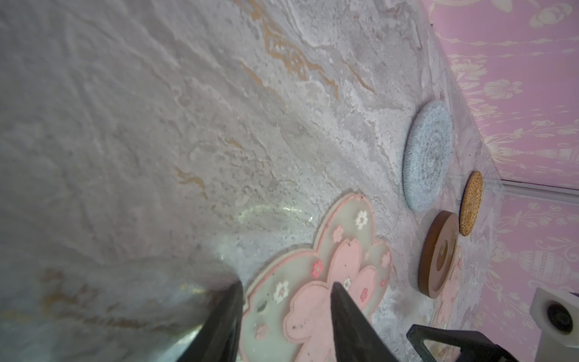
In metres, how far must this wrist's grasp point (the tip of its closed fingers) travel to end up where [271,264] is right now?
0.017

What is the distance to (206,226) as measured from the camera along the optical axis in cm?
8.2

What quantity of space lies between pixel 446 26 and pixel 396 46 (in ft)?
0.398

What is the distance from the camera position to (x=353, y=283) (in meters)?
0.159

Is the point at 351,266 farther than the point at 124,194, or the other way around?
the point at 351,266

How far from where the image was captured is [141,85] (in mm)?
64

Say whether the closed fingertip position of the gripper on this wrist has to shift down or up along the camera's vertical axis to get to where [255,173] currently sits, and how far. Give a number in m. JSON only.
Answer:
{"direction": "up", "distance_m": 0.053}

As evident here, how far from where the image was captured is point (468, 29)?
0.688 feet

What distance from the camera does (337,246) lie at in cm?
14.0

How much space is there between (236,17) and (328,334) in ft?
0.608

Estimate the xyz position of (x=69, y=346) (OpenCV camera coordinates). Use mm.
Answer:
(-67, 48, 62)

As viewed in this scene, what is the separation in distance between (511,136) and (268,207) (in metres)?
0.530

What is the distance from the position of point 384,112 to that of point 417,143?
0.052 meters

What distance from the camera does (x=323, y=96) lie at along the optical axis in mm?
112

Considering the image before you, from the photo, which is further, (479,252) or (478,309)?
(478,309)

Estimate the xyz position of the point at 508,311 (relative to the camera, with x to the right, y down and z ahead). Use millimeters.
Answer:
(689, 388, 631)

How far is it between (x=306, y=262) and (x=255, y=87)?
0.095 m

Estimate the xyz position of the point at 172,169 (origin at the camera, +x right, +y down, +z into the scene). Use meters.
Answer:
(-0.041, -0.003, 0.072)

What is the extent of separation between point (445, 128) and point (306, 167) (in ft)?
0.638

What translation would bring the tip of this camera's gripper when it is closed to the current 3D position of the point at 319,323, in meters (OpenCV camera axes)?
(0.023, 0.043, 0.045)

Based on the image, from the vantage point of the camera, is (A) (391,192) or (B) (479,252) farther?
(B) (479,252)

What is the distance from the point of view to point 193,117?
2.94 inches

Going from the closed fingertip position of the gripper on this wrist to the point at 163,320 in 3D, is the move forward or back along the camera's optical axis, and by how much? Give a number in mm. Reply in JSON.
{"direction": "back", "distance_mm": 17}

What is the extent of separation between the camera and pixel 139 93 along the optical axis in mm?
64

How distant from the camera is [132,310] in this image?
7.1cm

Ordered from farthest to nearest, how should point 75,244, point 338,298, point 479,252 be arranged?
1. point 479,252
2. point 338,298
3. point 75,244

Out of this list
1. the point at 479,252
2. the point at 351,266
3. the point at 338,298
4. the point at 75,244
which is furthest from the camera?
the point at 479,252
